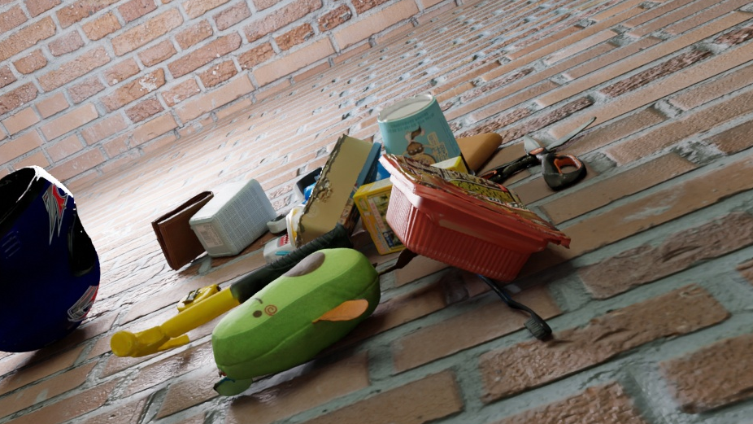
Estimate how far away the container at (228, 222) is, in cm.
124.9
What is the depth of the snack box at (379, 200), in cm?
89.1
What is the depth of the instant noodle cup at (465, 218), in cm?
74.3
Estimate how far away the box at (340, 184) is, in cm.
97.4
